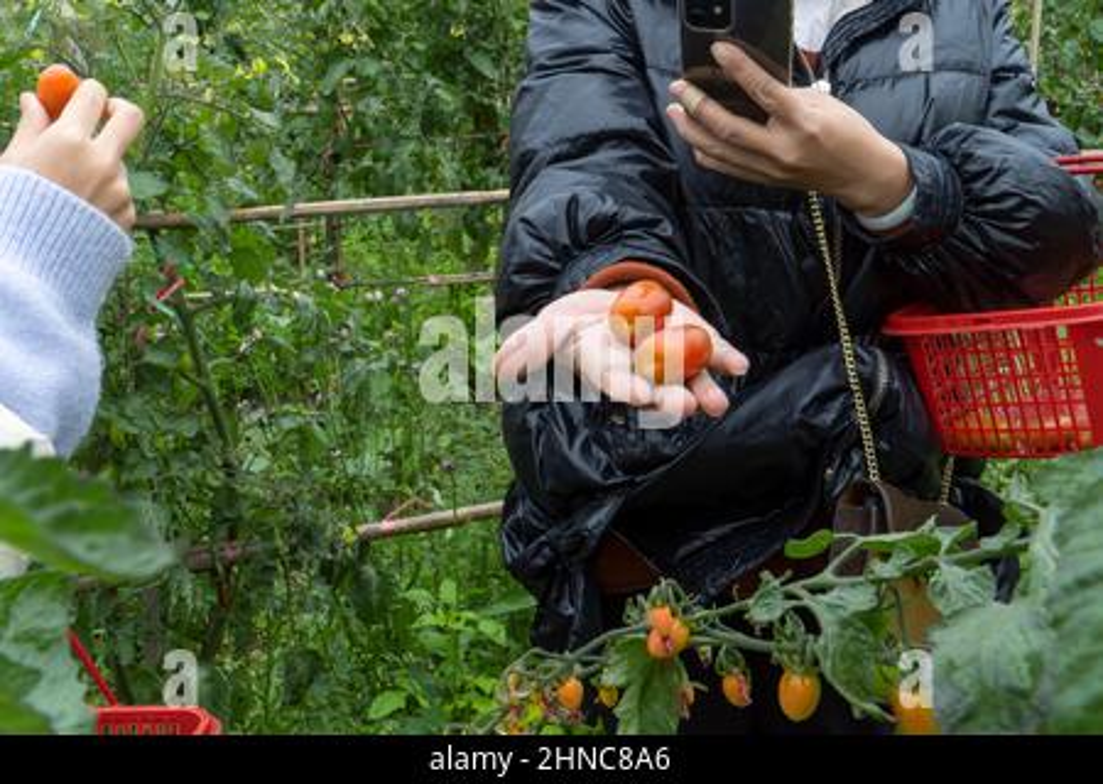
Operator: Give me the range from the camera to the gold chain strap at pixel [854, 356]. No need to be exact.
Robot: about 1.8 metres
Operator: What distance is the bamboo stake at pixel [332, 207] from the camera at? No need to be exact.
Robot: about 2.7 metres
